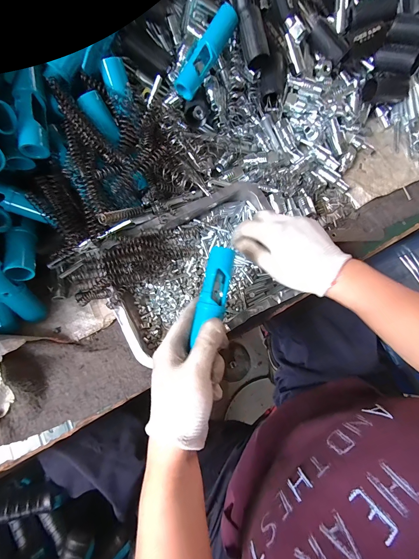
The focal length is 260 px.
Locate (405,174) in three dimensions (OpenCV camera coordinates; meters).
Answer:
(0.316, -0.169, 0.415)

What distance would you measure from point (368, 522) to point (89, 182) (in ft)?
1.366

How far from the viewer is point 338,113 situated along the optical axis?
1.323ft

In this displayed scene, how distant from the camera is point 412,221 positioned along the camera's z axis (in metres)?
0.398

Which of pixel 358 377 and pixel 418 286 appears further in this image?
pixel 418 286

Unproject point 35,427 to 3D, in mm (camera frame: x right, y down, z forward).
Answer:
(-214, 183, 327)

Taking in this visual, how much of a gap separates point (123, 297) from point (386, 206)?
1.354 ft

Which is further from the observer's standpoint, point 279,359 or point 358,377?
point 279,359

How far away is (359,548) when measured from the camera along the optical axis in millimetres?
187

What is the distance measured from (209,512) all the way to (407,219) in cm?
54.5

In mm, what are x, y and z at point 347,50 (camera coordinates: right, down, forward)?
(205, -339, 384)

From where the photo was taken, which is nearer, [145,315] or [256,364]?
[145,315]

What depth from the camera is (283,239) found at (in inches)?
11.72

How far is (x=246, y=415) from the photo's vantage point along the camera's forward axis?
0.831 metres

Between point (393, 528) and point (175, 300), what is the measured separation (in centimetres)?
29.4

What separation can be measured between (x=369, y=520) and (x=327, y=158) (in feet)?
1.396

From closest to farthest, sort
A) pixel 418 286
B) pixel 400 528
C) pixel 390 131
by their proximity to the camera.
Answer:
pixel 400 528, pixel 390 131, pixel 418 286

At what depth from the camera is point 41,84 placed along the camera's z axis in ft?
0.986

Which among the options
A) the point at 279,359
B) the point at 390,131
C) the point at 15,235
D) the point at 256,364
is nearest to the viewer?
the point at 15,235

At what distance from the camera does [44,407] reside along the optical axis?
0.333 metres

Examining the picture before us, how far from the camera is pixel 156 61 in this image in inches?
14.41

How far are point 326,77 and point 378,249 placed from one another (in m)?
0.280

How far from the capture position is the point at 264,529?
235mm
